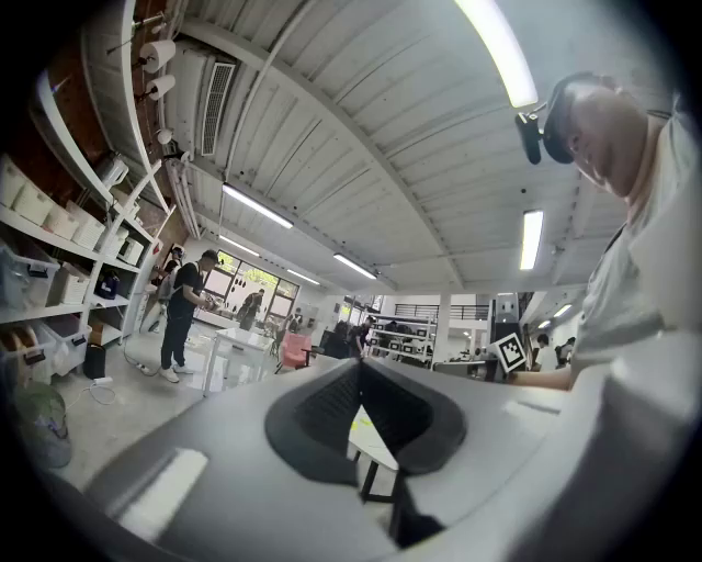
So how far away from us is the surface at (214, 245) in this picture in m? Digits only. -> 4.28
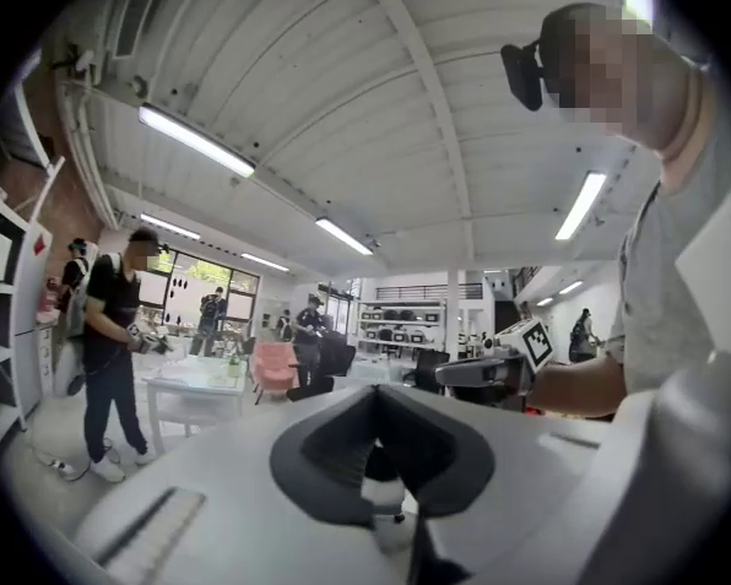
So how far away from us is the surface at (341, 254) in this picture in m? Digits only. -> 4.25
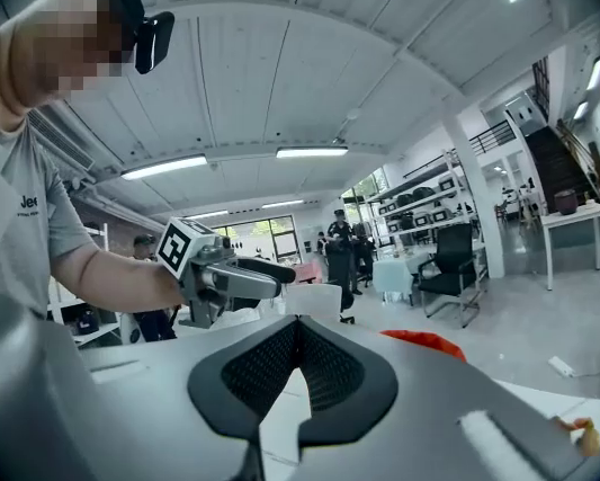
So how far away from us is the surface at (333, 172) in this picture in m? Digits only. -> 4.17
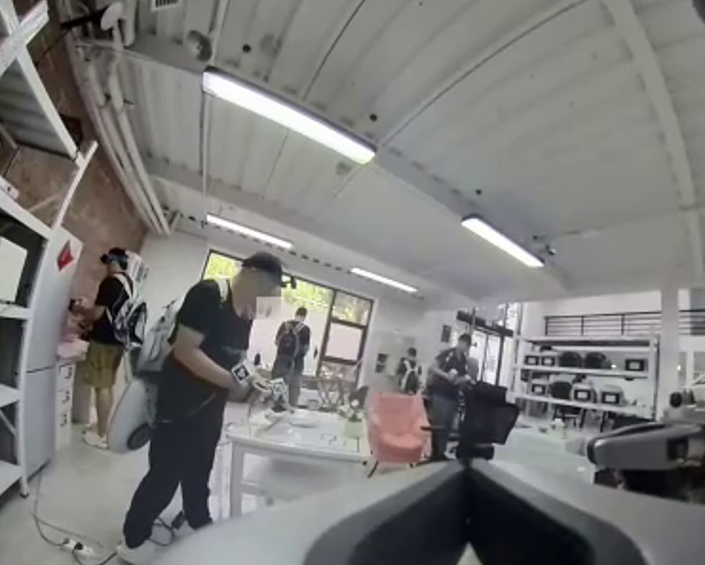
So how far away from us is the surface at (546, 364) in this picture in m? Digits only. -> 3.14
